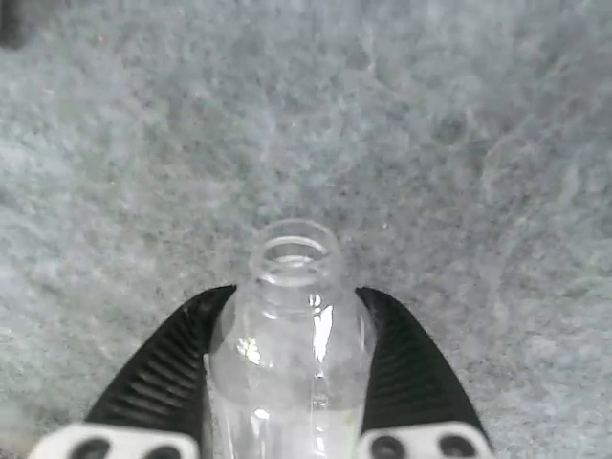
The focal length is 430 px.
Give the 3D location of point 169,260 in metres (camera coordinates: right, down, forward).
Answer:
(-0.043, 0.009, 0.128)

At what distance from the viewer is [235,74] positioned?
0.10m

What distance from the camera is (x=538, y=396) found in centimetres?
13.8

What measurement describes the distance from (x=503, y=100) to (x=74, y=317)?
14.3 centimetres

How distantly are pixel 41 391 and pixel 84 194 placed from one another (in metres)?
0.09

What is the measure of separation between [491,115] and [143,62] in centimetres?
8.2

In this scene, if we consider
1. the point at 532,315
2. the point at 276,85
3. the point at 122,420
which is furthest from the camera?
the point at 532,315

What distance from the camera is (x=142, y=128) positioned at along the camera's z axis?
4.33 inches

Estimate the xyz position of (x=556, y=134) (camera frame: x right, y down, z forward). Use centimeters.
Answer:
(5.6, -2.2, 10.0)

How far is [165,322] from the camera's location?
106 millimetres

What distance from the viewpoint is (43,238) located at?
13.0 cm

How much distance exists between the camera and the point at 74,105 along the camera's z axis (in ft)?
0.36

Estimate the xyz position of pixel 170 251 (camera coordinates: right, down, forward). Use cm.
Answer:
(-4.2, 0.6, 12.7)

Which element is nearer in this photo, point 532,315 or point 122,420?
point 122,420

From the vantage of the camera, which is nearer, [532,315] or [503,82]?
[503,82]

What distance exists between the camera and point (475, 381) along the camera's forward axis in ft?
0.45

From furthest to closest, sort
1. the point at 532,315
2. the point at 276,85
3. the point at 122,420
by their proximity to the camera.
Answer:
1. the point at 532,315
2. the point at 276,85
3. the point at 122,420

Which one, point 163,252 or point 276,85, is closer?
point 276,85

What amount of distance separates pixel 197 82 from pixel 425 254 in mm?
73

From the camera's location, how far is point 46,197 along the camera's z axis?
123 millimetres

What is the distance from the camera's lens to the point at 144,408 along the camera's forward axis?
0.271 feet

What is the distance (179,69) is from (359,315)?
7.8 cm

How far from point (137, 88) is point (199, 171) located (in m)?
0.02
